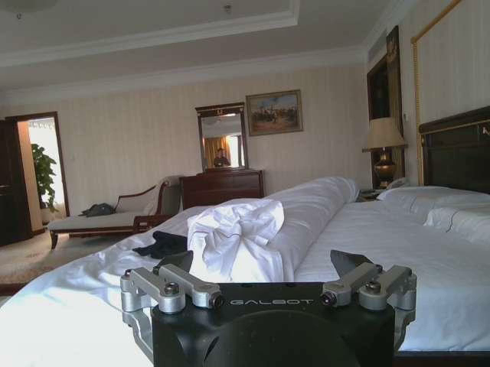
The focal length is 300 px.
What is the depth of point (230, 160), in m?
4.541
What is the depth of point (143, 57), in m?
3.921
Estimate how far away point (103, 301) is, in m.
0.942
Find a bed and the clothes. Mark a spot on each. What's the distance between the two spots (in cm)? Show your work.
Bed: pixel (429, 259), depth ≈ 107.5 cm
Clothes: pixel (159, 245), depth ≈ 123.6 cm
Difference in the image plane ≈ 101.2 cm
Depth difference = 123.6 − 107.5 = 16.1 cm
Total distance = √(difference in the image plane² + depth difference²) = √(101.2² + 16.1²) = 102.5 cm
